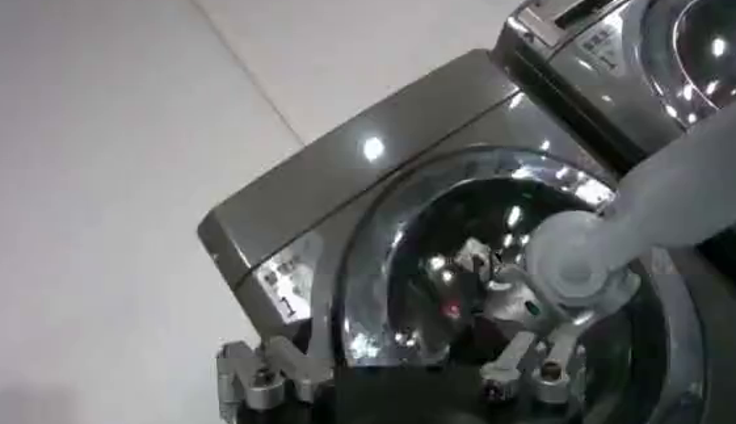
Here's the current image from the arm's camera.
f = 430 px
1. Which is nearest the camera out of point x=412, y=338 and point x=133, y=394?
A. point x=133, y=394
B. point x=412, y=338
B. point x=412, y=338
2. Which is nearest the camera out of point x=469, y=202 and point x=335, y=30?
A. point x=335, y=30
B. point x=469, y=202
B. point x=469, y=202
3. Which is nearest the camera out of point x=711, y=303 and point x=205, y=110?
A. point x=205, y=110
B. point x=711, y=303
B. point x=711, y=303
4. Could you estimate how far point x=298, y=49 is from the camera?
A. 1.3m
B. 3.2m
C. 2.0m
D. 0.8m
C. 2.0m
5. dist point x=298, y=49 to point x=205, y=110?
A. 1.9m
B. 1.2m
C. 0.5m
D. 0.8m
C. 0.5m
